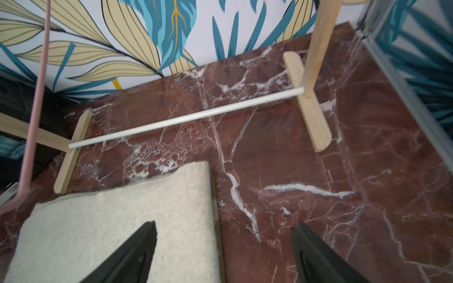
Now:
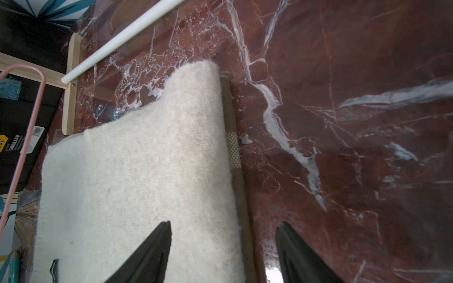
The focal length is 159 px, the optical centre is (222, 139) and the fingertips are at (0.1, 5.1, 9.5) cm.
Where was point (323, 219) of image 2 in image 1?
[259, 246]
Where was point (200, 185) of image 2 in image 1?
[198, 230]
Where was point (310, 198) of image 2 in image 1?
[253, 235]
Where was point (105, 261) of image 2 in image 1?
out of view
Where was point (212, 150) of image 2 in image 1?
[206, 209]
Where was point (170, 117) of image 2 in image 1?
[182, 189]
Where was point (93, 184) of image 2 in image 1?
[100, 237]
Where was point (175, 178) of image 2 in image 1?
[182, 227]
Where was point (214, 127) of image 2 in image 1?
[207, 197]
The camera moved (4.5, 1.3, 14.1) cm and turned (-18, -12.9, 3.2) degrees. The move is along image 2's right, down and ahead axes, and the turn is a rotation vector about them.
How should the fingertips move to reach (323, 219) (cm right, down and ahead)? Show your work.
Match in image 1: (259, 246)
Lens distortion: small, but non-square pixels can throw off triangulation
Depth ≈ 12.0 cm
Right of the camera ≈ 7.6 cm
Down from the camera ≈ 5.7 cm
Offset = (right, down, depth) - fingertips = (7.6, 5.7, 12.0) - (0.1, 5.1, 9.5) = (7.5, 0.6, 2.5) cm
If I closed now, would that point be between the fingertips? no
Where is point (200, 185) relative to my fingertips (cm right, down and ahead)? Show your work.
Match in image 1: (198, 230)
Lens distortion: small
With the camera's turn undone = (198, 230) rotated by (18, 12.9, -3.2) degrees = (238, 172)
Disparity in x = 238 - 200 = 38 px
Pixels from centre = 238 - 222 = 16 px
Depth = (focal length * move right - pixels from centre * move ahead) / disparity = (159 * 4.5 - 16 * 14.1) / 38 = (715.5 - 225.6) / 38 = 489.9 / 38 = 12.9 cm
Right of the camera ≈ -1.8 cm
Down from the camera ≈ 3.5 cm
Offset = (right, down, depth) - fingertips = (-1.8, 3.5, 12.9) - (0.1, 5.1, 9.5) = (-1.9, -1.6, 3.4) cm
If I closed now, would that point be between the fingertips? no
